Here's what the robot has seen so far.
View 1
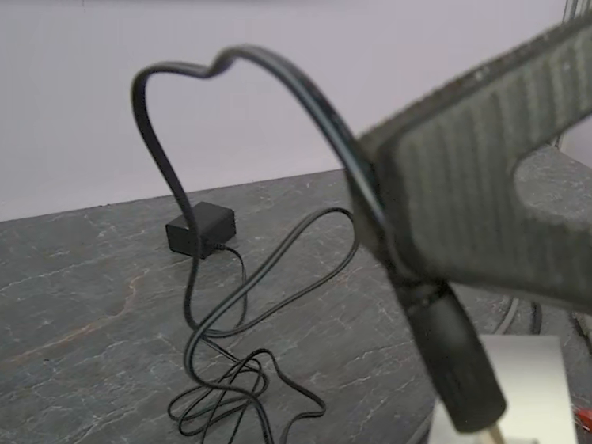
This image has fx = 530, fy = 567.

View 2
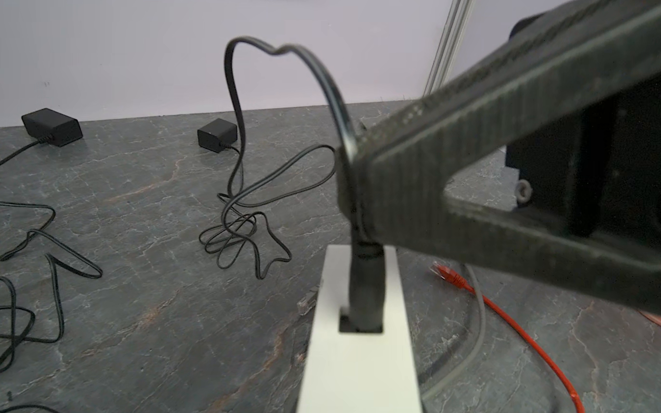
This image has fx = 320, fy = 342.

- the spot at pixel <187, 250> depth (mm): 349
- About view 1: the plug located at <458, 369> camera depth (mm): 66
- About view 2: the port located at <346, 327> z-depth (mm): 75
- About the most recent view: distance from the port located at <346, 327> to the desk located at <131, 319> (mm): 276
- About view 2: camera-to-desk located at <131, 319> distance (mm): 281
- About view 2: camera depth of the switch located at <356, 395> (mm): 59
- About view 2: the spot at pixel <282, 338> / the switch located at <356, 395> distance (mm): 245
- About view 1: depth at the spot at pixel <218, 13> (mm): 629
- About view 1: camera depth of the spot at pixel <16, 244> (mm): 560
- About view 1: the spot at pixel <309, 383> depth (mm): 390
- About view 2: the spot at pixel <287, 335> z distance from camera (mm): 290
